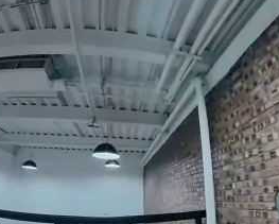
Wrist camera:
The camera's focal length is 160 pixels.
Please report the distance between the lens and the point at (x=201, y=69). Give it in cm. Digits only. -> 202.8
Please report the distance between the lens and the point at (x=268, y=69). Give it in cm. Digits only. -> 101.7
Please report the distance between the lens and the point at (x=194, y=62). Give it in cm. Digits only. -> 180.5
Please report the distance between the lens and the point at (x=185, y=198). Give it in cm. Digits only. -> 214.8
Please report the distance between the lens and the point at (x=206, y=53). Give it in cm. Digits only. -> 208.1
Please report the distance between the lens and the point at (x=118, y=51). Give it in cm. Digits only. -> 191.0
